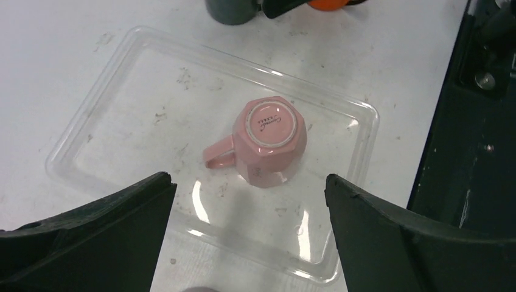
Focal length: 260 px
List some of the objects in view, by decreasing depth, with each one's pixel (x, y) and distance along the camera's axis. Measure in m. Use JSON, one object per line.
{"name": "clear plastic tray", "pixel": [161, 98], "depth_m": 0.373}
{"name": "pink mug", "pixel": [266, 145], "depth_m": 0.239}

